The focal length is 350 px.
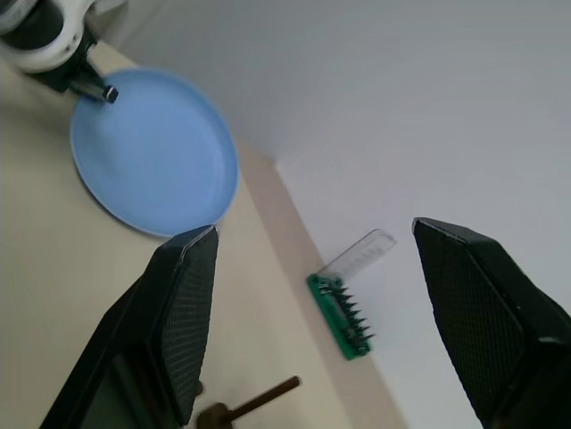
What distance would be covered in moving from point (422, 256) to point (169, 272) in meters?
0.069

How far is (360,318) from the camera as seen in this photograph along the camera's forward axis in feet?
2.243

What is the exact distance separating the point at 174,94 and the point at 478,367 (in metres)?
0.413

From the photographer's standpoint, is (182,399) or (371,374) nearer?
(182,399)

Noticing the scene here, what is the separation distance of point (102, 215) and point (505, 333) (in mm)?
328

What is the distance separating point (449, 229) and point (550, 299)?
2.8 centimetres

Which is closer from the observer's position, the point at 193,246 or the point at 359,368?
the point at 193,246

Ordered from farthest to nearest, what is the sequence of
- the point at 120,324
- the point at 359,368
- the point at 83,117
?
1. the point at 359,368
2. the point at 83,117
3. the point at 120,324

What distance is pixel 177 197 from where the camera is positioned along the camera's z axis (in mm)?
398

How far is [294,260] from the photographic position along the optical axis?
24.99 inches

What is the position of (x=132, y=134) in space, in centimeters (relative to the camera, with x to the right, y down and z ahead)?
(-15.8, -8.5, 37.3)

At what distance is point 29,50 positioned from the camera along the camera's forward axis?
0.797 ft

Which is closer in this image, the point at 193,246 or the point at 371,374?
the point at 193,246

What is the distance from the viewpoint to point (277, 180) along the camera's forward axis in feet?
2.733

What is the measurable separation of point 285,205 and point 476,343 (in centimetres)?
70.9

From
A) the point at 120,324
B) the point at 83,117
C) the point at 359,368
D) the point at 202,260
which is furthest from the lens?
the point at 359,368

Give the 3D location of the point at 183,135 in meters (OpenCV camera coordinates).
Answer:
(-0.116, -0.093, 0.419)

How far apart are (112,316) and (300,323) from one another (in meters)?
0.478

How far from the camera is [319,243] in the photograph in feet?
2.524

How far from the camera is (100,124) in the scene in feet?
1.140

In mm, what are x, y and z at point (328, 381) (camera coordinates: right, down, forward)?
(66, 231, 485)

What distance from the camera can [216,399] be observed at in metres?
0.309

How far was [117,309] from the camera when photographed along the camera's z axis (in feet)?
0.209
